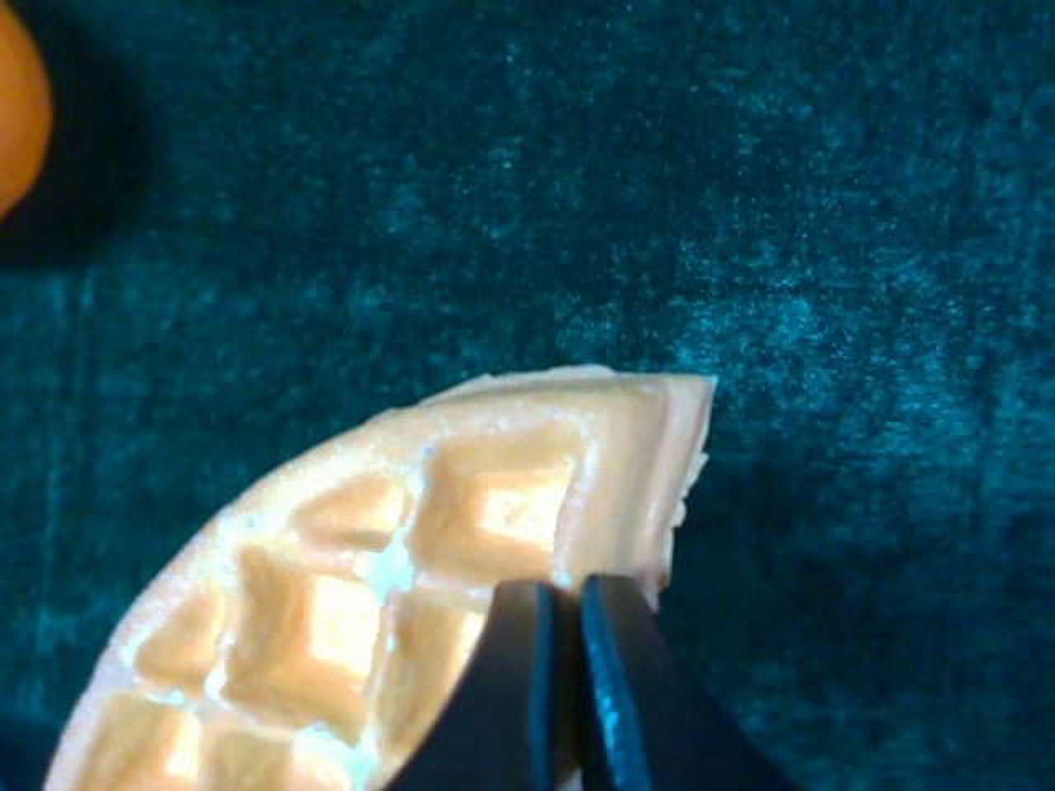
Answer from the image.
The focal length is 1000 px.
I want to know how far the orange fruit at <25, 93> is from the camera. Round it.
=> About 0.23 m.
